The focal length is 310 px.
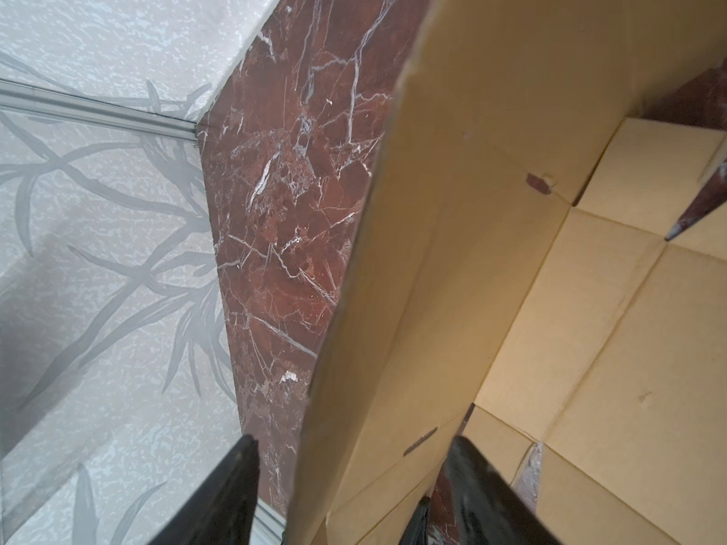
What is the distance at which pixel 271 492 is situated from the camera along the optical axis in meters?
0.539

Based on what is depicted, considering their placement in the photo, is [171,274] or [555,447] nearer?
[555,447]

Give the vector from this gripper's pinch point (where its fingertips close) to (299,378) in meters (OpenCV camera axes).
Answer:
(-0.091, 0.093, 0.349)

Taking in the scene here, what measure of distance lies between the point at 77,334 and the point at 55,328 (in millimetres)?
31

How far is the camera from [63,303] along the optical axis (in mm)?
506

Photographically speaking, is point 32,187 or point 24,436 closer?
point 24,436

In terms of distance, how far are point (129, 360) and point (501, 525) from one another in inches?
27.45

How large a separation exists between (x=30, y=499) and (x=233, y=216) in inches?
20.42

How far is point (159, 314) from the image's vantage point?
605mm

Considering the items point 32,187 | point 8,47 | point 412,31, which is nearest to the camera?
point 412,31

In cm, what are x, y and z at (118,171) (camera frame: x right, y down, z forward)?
(-48.2, -18.5, 58.2)

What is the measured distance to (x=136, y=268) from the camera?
0.587m

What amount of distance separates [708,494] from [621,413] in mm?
45

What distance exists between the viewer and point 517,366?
0.232 meters

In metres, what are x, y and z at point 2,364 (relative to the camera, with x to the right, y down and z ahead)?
(-0.558, 0.133, 0.447)

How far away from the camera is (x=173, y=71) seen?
0.522 metres

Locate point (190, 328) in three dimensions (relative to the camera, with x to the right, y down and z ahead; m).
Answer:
(-0.374, 0.112, 0.643)

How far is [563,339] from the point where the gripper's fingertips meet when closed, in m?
0.183

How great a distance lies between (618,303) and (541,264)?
4.6 centimetres

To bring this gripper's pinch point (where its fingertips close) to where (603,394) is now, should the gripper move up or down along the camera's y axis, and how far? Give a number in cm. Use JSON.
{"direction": "down", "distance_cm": 2.1}

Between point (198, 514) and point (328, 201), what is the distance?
330 mm

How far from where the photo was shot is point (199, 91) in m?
0.583

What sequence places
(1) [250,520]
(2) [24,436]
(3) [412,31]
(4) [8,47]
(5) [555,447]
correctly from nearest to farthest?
(1) [250,520] < (5) [555,447] < (3) [412,31] < (4) [8,47] < (2) [24,436]

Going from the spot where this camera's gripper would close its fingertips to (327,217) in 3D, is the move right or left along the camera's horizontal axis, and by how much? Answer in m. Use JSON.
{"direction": "left", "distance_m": 0.041}

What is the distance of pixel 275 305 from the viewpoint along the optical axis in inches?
18.61

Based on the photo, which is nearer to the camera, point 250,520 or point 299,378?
point 250,520

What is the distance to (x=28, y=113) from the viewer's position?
19.52 inches
